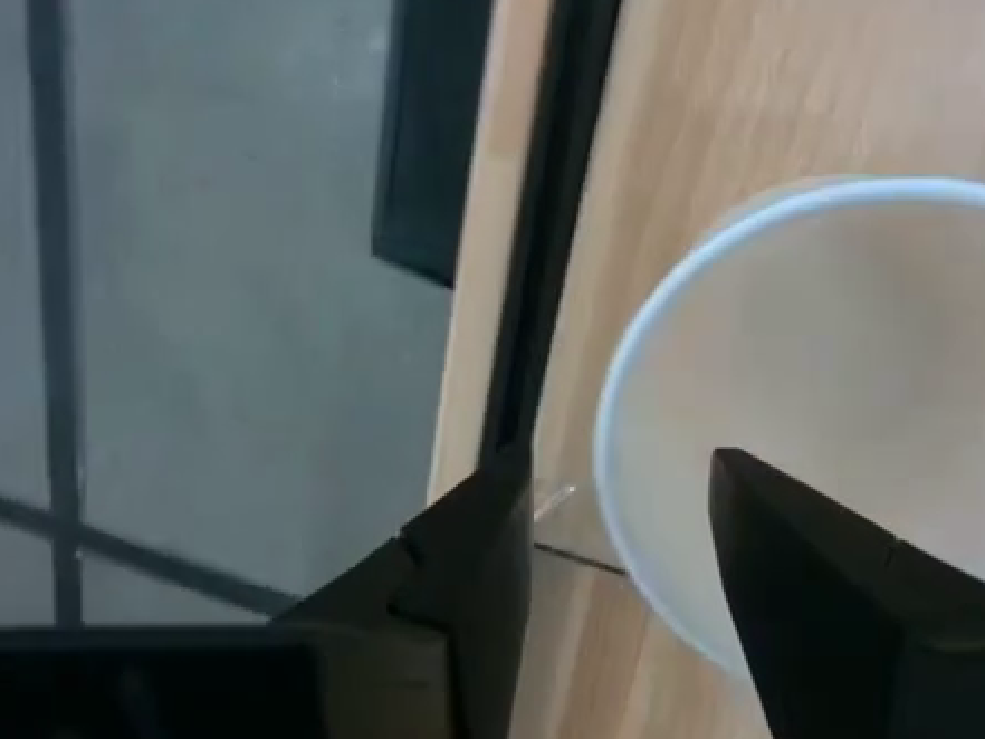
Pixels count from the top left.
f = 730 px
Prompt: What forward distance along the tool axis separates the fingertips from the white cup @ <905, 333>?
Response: 3.2 inches forward.

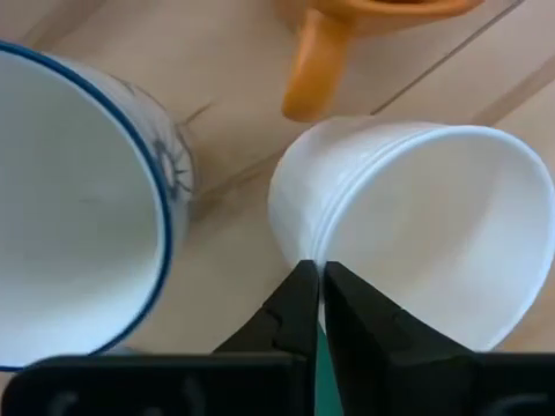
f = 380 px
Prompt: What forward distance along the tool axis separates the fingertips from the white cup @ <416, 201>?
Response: 2.6 inches forward.

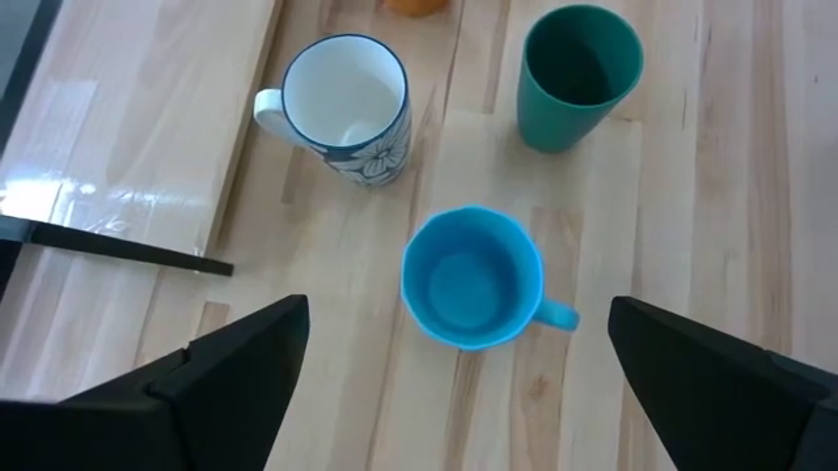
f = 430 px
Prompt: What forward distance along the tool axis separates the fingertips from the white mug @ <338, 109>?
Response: 8.9 inches forward.

